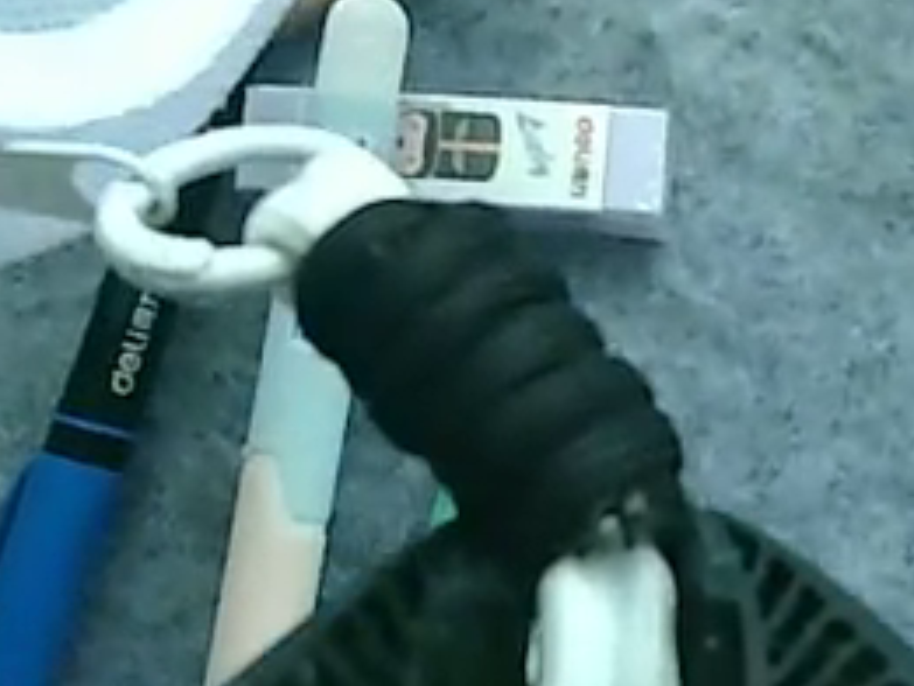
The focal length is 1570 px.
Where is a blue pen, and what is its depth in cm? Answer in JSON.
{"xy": [61, 512], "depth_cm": 20.9}
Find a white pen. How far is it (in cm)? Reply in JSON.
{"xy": [299, 407], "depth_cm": 20.4}
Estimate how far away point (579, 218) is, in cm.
22.0
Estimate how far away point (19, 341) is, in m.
0.227
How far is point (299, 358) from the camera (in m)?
0.205
